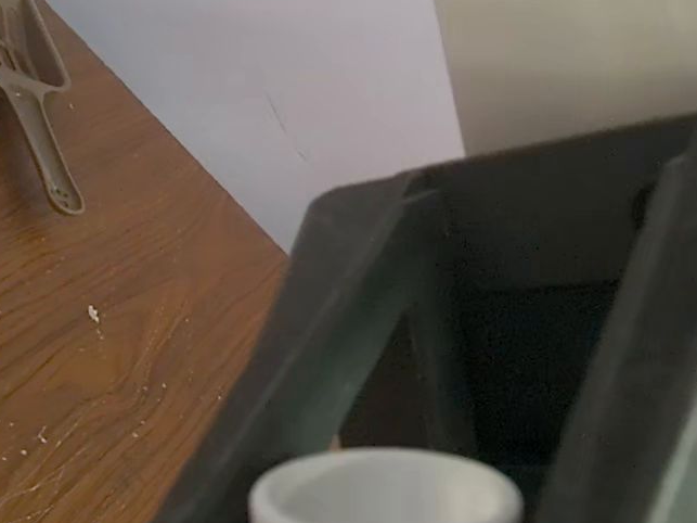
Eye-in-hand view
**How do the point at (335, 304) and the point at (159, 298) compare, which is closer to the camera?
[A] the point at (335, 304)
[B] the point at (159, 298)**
[A]

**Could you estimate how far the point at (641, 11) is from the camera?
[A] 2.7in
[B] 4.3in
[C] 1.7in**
[B]

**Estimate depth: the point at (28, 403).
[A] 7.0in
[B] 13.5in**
[B]

